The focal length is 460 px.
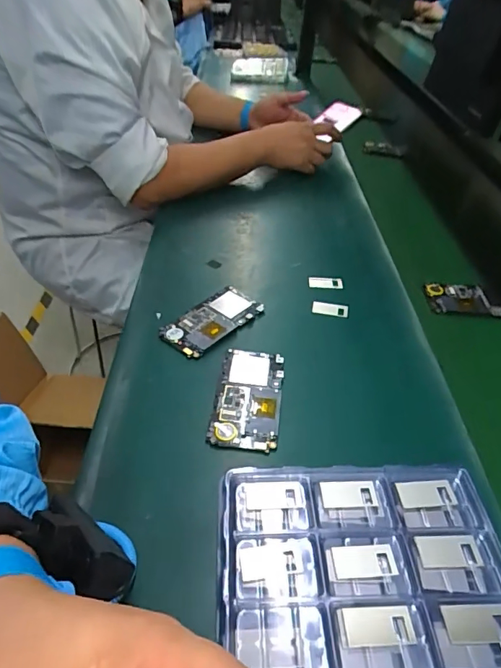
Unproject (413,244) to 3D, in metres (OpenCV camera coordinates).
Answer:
(0.356, -0.195, 1.026)

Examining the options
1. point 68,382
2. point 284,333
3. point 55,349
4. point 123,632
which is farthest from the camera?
point 55,349

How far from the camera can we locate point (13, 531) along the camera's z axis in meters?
0.22

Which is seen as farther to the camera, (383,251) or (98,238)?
(98,238)

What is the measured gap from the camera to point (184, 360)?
511 millimetres

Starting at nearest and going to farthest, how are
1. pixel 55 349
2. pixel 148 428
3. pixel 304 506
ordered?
pixel 304 506 → pixel 148 428 → pixel 55 349

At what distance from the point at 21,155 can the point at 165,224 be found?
30.4cm

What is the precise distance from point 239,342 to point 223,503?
0.22 metres

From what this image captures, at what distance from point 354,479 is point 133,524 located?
0.18 meters

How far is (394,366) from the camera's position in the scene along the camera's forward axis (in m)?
0.51

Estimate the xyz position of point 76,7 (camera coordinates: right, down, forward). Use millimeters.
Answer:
(-243, -456, 637)

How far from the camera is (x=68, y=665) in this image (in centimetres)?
15.8

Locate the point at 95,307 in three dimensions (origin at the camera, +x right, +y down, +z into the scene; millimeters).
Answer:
(-320, -54, 941)

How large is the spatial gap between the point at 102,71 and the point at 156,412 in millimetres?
514

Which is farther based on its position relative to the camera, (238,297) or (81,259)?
(81,259)

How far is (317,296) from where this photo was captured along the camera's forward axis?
61.0cm

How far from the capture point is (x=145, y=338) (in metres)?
0.53

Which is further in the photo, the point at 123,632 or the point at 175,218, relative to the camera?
the point at 175,218

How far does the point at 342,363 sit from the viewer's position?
1.742ft

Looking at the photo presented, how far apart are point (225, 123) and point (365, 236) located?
20.33 inches

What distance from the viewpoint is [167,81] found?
2.669 ft

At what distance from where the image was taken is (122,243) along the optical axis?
914 mm

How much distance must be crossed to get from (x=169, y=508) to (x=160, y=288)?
31.3 cm
